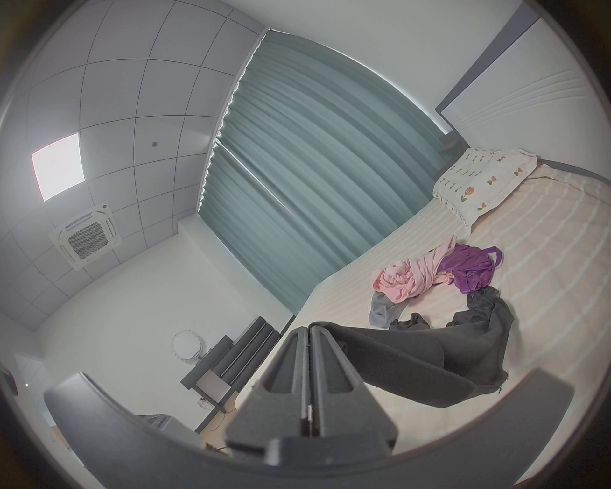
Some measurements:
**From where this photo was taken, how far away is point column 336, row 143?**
Approx. 142.5 cm.

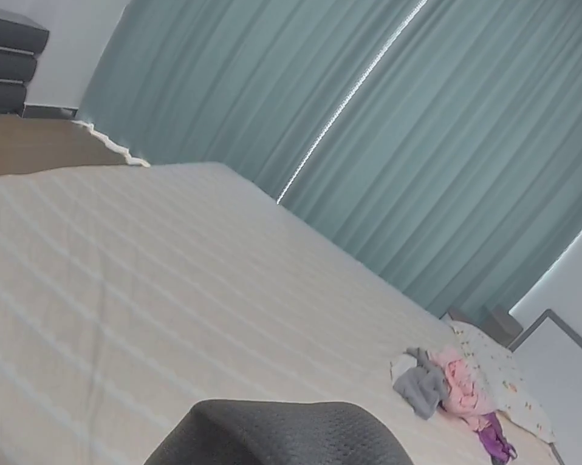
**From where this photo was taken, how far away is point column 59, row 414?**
Approx. 29.0 cm.

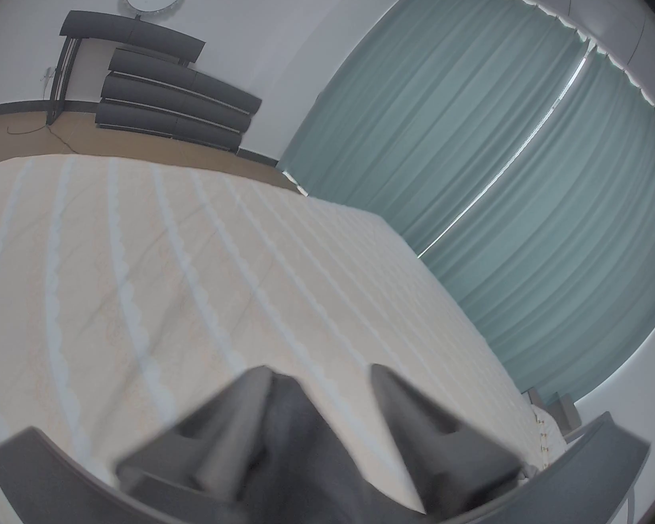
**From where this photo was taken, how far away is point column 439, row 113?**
Approx. 114.1 cm.

